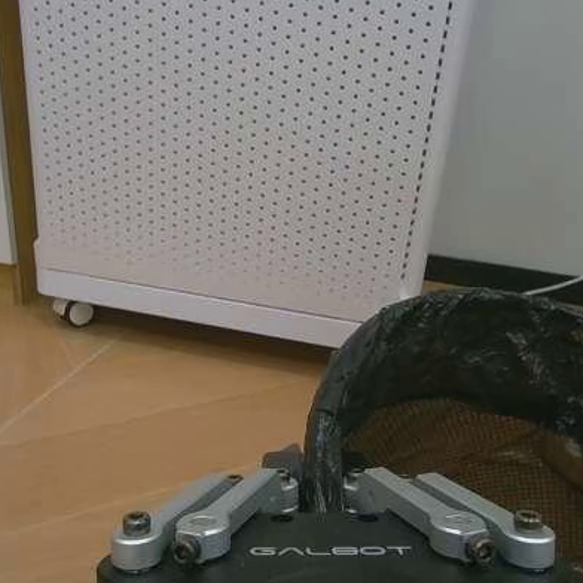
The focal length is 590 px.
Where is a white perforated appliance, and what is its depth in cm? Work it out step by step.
Pixel: (241, 119)
Edge pixels: (33, 154), (443, 154)
Apparent size = 443 - 33 = 410 px
Physical size ≈ 53.7 cm
Depth = focal length * physical size / apparent size = 590 * 53.7 / 410 = 77.3 cm
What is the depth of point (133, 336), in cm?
89.0
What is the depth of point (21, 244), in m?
0.904
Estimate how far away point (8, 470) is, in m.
0.595
